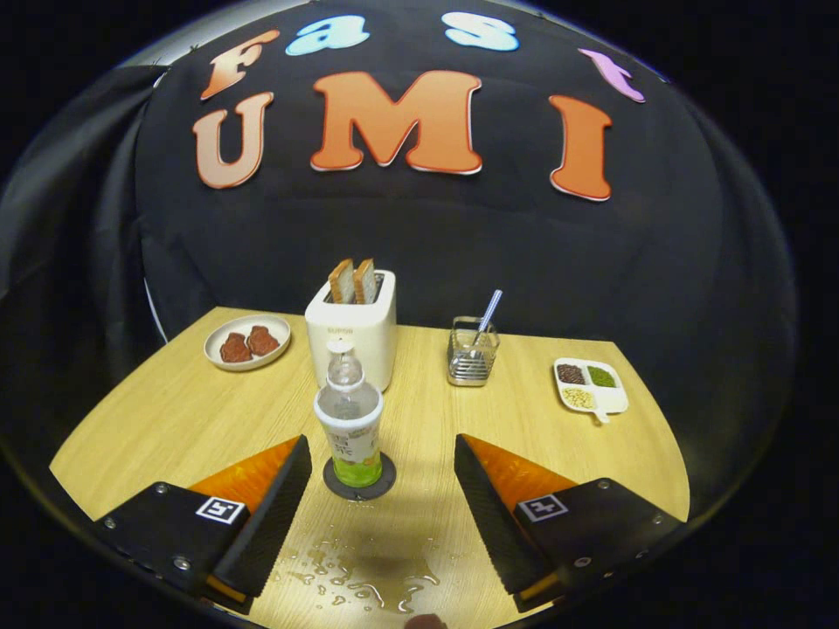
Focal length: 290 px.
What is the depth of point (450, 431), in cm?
37.3
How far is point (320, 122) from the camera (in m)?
0.458
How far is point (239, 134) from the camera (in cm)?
49.9
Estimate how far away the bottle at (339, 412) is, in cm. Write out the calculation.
Real span ≈ 4.8 cm
Edge pixels: (314, 412), (380, 414)
Apparent span = √((380 - 314)² + (414 - 412)²) = 66 px
Depth = focal length · real span / apparent span = 290 · 4.8 / 66 = 21.1 cm
